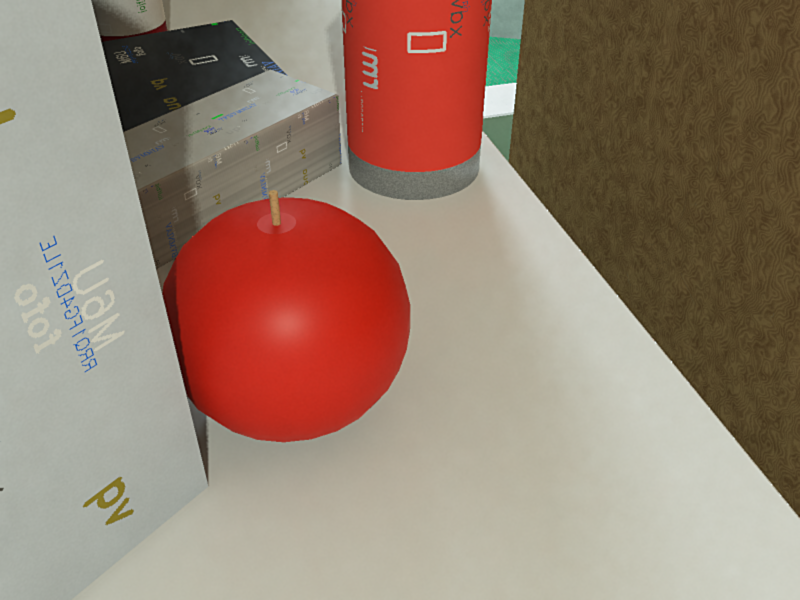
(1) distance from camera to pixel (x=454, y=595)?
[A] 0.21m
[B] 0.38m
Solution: A
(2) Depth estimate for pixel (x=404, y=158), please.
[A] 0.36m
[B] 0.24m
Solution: A
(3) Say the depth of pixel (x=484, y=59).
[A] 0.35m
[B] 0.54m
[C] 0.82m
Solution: A
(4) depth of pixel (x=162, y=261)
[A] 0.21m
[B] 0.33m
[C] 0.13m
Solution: B
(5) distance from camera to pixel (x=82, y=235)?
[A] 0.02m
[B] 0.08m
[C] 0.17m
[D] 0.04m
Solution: C
